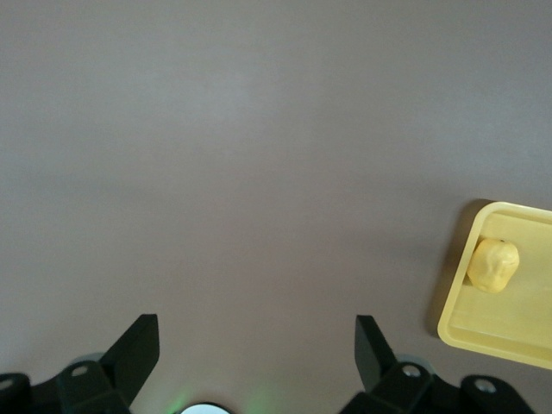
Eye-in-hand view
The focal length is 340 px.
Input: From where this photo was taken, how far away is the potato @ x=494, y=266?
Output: 20.4 in
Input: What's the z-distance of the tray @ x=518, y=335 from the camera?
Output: 22.6 in
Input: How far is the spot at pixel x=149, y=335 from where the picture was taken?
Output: 5.6 in
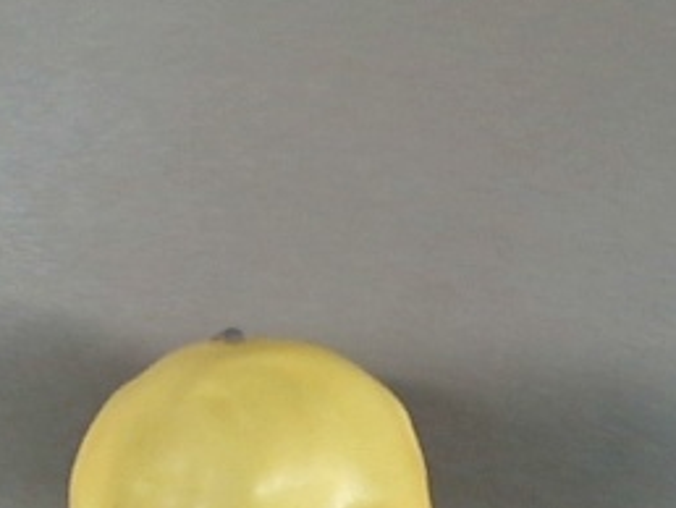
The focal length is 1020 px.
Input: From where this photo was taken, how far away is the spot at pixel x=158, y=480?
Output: 5.3 in
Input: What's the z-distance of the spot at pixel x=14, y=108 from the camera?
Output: 7.7 in
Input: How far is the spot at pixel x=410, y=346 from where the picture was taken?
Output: 7.9 in
